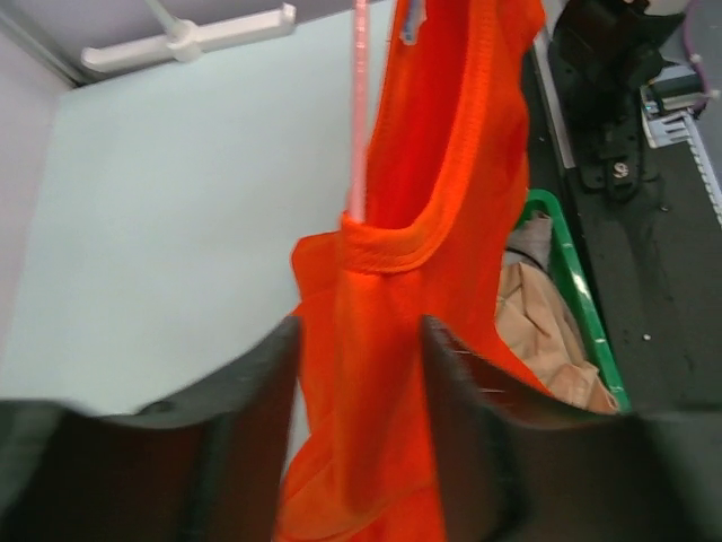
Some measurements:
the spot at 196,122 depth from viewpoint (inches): 24.9
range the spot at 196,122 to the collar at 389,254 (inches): 23.4
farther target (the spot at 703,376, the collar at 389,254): spot at 703,376
